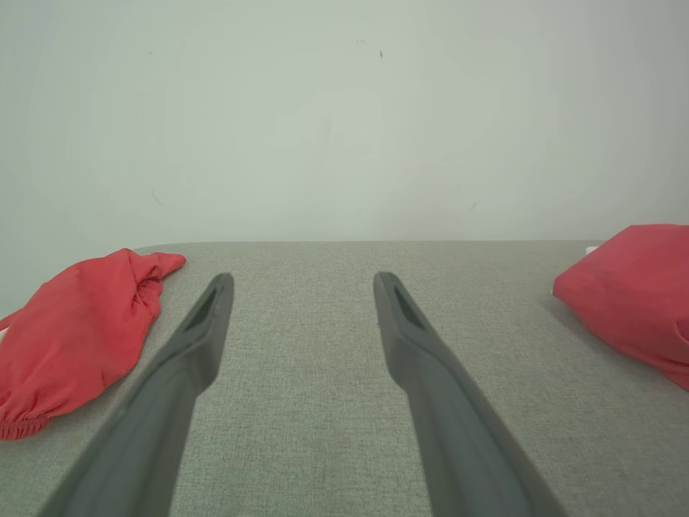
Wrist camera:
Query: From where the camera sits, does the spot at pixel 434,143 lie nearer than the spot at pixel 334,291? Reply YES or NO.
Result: NO
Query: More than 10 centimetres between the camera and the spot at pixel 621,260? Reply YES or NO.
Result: YES
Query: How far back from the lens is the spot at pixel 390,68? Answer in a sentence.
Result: The range from the camera to the spot at pixel 390,68 is 56 centimetres.
